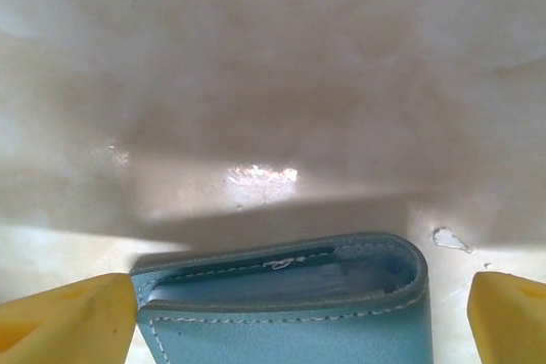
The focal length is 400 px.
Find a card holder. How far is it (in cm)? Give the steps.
Position in the image: (333, 307)
Edge pixels: (141, 307), (428, 307)
Apparent span = 428 − 141 = 287 px
Actual span ≈ 6.7 cm
Distance from the camera = focal length × actual span / apparent span = 400 × 6.7 / 287 = 9.3 cm
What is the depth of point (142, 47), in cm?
8.7
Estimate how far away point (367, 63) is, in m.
0.087
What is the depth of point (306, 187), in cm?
9.9
